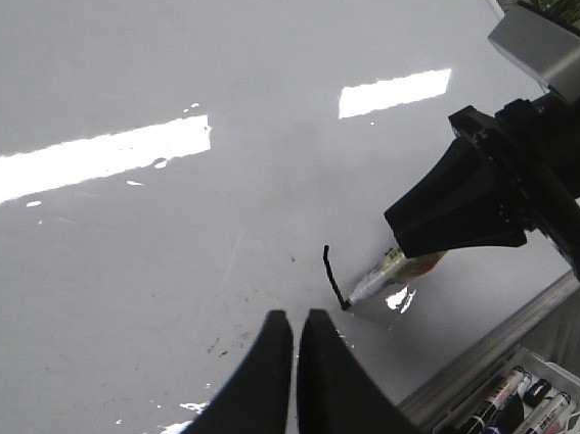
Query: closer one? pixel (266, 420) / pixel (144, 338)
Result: Pixel (266, 420)
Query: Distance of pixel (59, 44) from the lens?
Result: About 12.6 in
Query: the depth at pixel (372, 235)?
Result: About 15.5 in
